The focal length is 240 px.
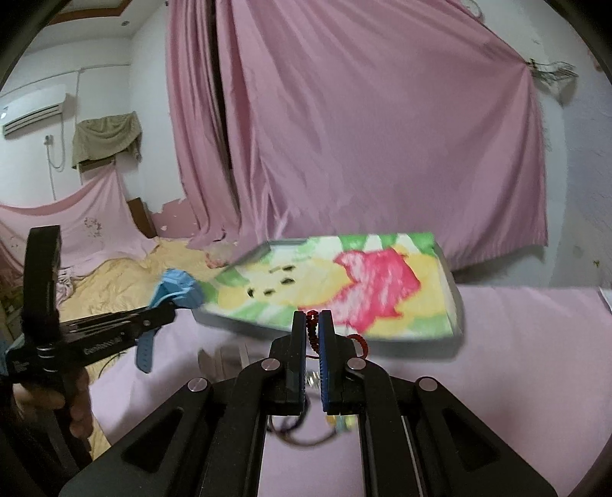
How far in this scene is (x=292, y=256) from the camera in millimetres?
465

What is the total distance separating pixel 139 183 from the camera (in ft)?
6.628

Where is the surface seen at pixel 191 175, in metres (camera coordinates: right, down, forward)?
(-0.898, -0.631, 1.574)

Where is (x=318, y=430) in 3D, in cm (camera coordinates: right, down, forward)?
(0.9, 14.4, 15.8)

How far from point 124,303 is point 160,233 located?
4.923 feet

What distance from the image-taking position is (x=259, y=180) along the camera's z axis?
42.68 inches

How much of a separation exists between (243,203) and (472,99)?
4.098ft

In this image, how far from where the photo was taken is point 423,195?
2.916 feet

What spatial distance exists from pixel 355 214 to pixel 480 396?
933 mm

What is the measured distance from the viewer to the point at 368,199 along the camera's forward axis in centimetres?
98.2

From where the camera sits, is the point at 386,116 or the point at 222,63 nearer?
the point at 386,116

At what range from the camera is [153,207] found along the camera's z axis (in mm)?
2081

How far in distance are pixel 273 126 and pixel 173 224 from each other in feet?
5.134

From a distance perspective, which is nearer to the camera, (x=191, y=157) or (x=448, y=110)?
(x=448, y=110)

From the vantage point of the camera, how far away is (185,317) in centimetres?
33.3

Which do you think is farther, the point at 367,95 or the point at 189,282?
the point at 367,95

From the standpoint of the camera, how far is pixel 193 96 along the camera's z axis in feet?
3.781

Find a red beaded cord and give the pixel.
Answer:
[313,332]
